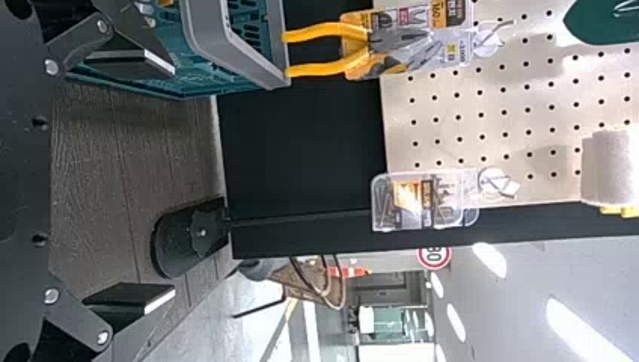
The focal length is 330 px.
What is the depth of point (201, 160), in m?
0.483
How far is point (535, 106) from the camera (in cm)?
42.1
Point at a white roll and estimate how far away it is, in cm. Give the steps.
Position in the image: (611, 150)
Opposite edges: (610, 130), (610, 205)
Apparent span = 205 − 130 = 75 px
True span ≈ 7.6 cm
Depth = focal length × true span / apparent span = 330 × 7.6 / 75 = 33.4 cm
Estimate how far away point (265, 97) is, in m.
0.509
